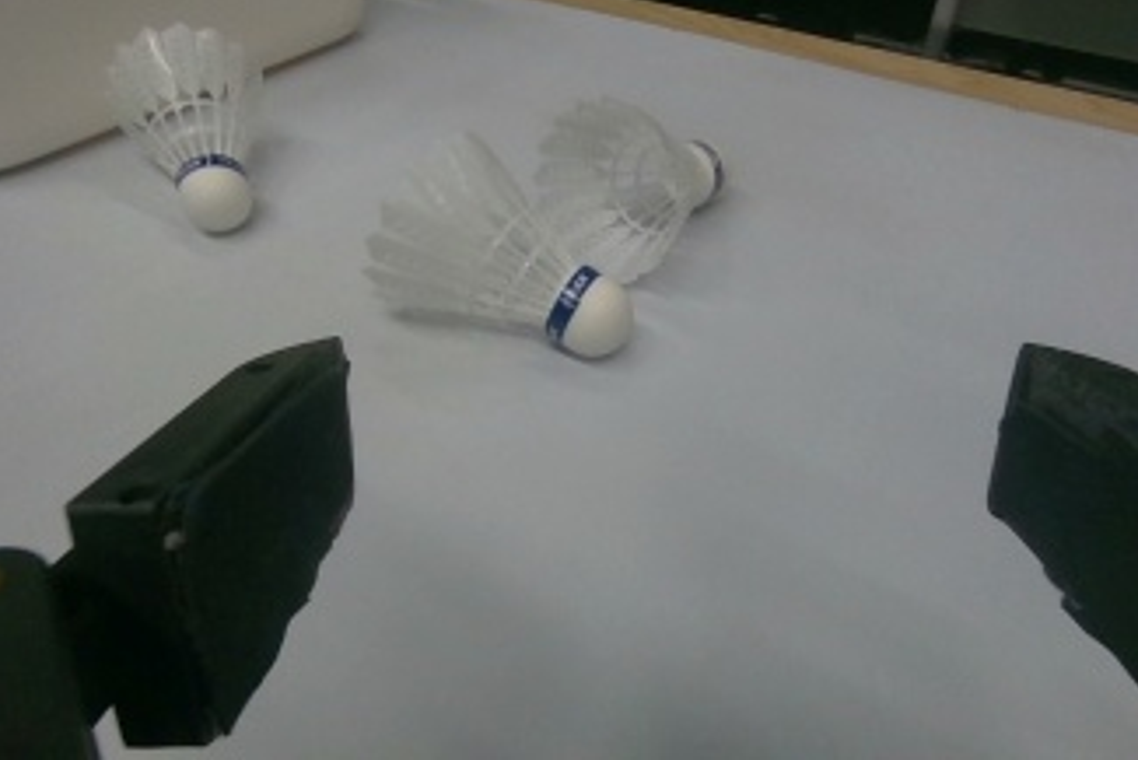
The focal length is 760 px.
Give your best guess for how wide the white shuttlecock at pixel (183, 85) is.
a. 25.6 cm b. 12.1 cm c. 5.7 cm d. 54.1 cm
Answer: c.
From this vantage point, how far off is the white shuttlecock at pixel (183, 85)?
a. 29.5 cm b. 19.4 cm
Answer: a.
